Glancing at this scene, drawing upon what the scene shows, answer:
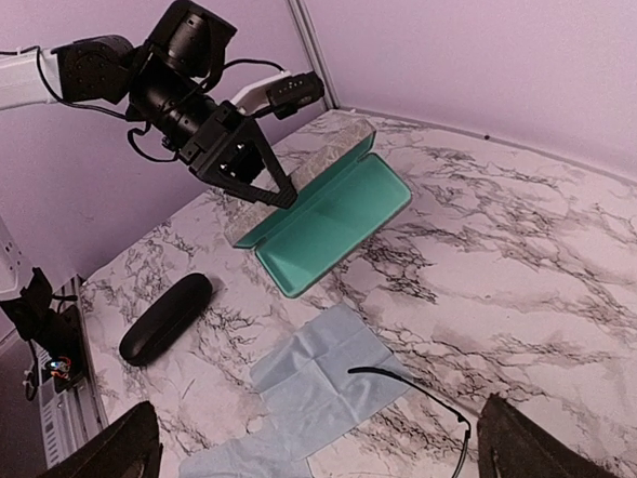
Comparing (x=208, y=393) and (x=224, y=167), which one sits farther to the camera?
(x=208, y=393)

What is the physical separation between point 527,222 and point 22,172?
848mm

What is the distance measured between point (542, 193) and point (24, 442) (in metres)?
0.833

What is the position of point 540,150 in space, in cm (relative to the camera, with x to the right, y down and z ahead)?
(37.0, -14.7, 53.6)

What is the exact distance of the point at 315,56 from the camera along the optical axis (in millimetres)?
840

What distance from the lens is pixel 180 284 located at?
0.487 m

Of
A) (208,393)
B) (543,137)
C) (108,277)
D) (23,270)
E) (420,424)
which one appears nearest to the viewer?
(420,424)

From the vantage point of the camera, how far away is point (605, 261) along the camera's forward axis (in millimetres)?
332

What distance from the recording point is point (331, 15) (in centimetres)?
72.1

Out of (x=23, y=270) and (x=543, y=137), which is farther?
(x=543, y=137)

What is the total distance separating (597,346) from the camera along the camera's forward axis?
272mm

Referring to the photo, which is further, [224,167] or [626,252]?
[626,252]

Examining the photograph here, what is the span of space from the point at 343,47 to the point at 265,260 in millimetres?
609

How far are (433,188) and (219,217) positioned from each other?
372 millimetres

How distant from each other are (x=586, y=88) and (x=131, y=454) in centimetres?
60.0

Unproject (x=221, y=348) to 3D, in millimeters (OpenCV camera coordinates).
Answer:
(-116, 131, 424)

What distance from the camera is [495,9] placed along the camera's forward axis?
0.441 m

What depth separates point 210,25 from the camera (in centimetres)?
28.9

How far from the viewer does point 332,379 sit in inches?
13.77

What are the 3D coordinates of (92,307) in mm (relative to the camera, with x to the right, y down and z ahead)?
(-404, 123, 577)

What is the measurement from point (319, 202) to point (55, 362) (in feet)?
1.526

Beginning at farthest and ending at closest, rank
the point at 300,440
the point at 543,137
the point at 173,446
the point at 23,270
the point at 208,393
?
the point at 543,137 → the point at 23,270 → the point at 208,393 → the point at 173,446 → the point at 300,440

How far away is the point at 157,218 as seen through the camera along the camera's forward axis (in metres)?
0.768
